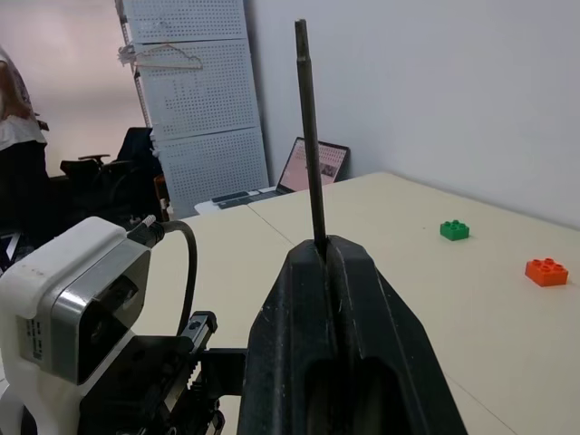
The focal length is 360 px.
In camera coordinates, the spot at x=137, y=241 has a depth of 14.6 centimeters.
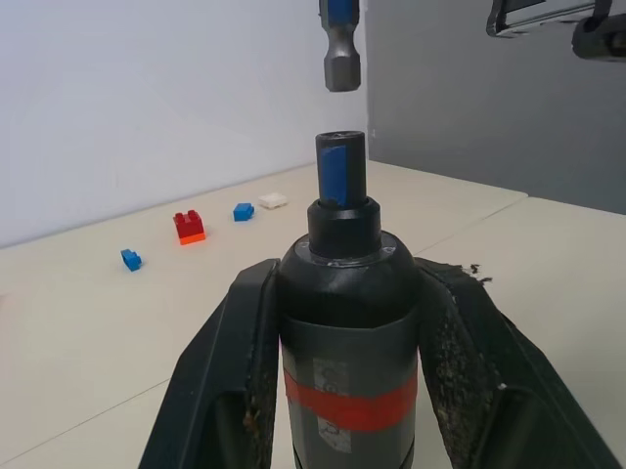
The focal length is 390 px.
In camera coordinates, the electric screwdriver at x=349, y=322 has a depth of 7.8 centimeters.
